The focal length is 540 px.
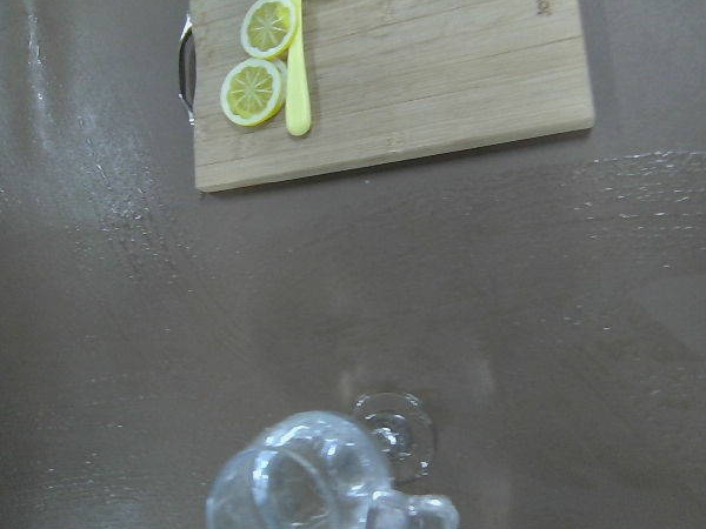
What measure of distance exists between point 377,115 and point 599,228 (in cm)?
18.8

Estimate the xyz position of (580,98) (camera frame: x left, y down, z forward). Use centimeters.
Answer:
(-16.1, -11.8, 38.3)

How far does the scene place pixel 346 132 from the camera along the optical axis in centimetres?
44.1

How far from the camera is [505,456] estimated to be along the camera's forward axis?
38.8 cm

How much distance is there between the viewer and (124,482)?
0.492 metres

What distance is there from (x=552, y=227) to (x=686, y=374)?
0.431 ft

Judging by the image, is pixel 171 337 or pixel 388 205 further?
pixel 171 337

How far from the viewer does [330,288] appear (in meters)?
0.448

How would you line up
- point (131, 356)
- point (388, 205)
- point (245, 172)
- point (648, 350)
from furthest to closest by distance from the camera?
point (131, 356), point (245, 172), point (388, 205), point (648, 350)

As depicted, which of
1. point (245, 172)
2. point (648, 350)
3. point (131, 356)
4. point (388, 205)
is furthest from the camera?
point (131, 356)

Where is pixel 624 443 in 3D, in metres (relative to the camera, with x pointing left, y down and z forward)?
(-0.183, 0.121, 0.365)

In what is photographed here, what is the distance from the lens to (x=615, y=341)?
37.4 cm

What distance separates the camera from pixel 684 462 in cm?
35.2

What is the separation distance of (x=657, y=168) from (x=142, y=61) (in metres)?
0.470

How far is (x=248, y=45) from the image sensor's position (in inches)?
18.64

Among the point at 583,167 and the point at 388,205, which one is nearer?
the point at 583,167

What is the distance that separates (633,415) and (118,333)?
43.8cm

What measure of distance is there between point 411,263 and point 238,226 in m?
0.161

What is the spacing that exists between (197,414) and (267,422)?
0.226 feet

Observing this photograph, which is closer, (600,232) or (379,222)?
(600,232)

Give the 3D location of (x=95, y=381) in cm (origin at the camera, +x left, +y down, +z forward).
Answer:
(24.2, 11.1, 51.5)

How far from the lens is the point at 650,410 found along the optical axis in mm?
362

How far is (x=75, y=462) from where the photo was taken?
1.680 ft
